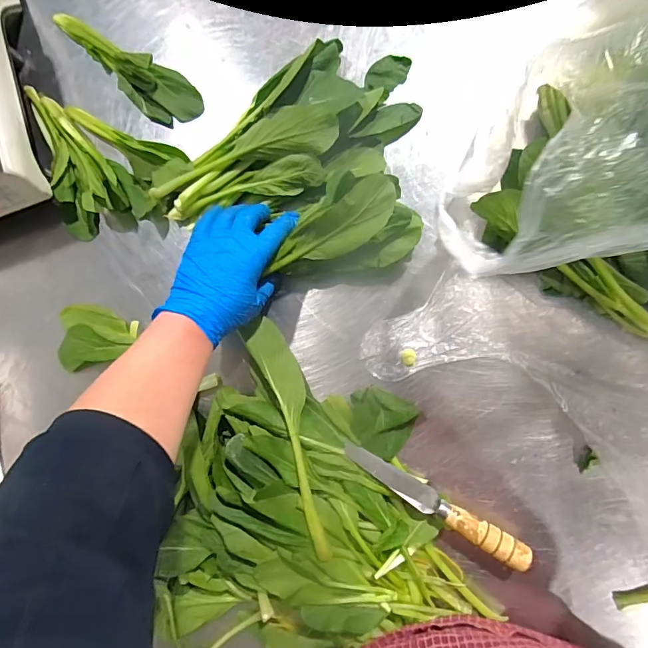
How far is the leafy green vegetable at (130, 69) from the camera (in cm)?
53.4
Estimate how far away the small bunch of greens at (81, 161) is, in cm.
53.6
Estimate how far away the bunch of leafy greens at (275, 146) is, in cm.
47.1
